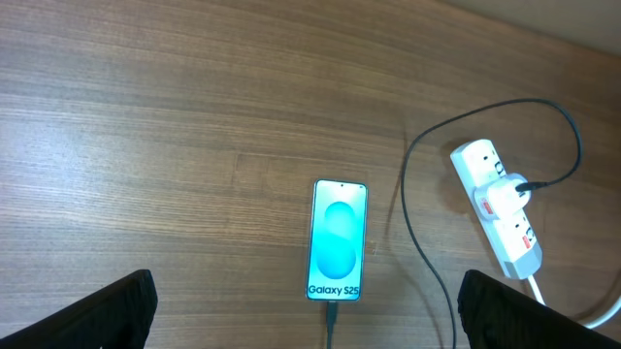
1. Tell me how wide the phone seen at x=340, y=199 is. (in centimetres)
My estimate is 6.9cm.
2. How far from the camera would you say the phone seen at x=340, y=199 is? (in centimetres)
Its depth is about 39.8cm.
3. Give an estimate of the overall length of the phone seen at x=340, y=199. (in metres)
I make the phone seen at x=340, y=199 about 0.146m.
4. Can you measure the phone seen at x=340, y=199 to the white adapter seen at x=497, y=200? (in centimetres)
Best guess: 20.6cm.
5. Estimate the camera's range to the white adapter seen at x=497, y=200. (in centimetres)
Its depth is about 40.7cm.
